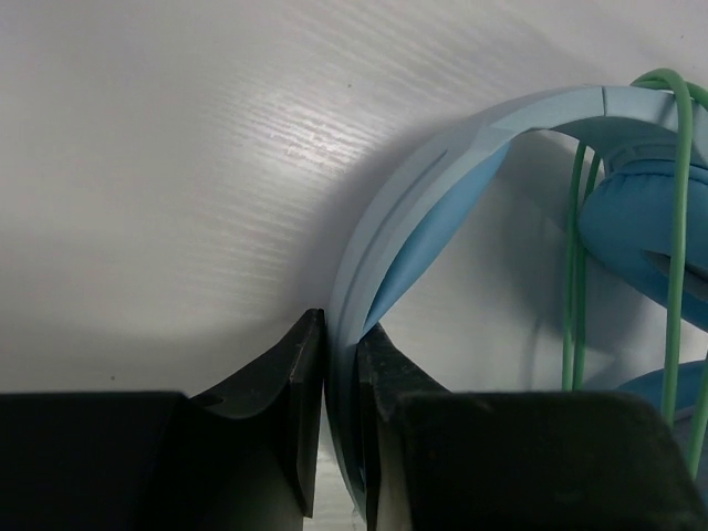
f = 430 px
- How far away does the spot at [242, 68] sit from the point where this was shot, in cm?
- ~13.2 cm.
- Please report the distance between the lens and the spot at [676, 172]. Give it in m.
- ~0.122 m.
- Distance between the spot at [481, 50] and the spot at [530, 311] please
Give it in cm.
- ~10.8 cm.
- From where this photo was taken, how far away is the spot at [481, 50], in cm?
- ~16.4 cm.
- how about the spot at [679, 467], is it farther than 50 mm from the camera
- No.
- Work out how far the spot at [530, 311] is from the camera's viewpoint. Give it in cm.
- ~18.8 cm.
